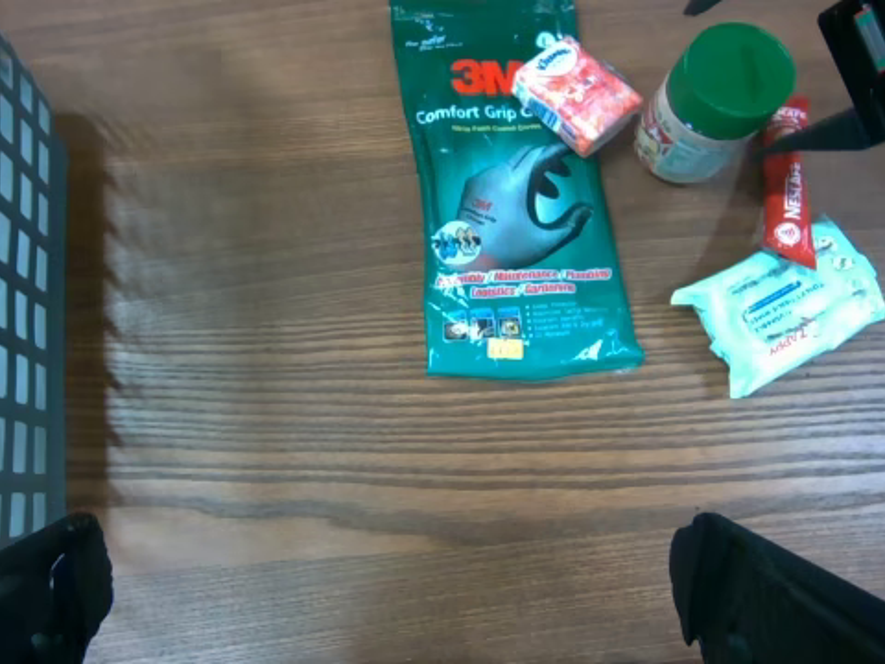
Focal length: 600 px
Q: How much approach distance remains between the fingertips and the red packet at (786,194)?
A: Close to 12.4 in.
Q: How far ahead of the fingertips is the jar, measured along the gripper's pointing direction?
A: I'd say 12.0 in.
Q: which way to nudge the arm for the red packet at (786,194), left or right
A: Going by the photo, right.
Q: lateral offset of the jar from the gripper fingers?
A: 7.5 in right or so.
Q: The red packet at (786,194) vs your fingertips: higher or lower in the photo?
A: In the photo, the red packet at (786,194) appears higher than the fingertips.
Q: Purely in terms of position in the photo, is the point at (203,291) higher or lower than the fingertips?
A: The point at (203,291) is higher in the photo.
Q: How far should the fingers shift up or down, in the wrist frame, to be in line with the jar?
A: Around 2.0 in up, I think.
